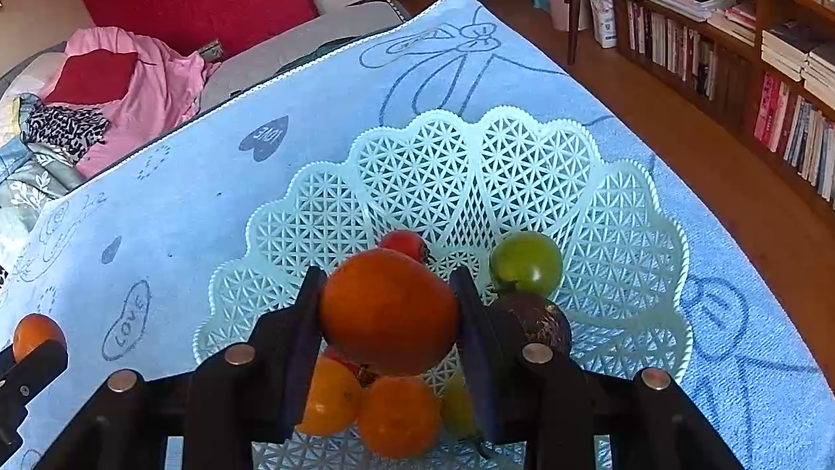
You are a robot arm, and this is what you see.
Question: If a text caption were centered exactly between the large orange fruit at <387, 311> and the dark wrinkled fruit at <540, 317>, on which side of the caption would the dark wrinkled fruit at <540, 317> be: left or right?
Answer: right

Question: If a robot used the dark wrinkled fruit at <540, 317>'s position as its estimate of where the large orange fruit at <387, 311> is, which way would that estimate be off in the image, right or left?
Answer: right

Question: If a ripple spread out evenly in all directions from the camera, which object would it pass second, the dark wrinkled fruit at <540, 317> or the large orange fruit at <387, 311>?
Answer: the dark wrinkled fruit

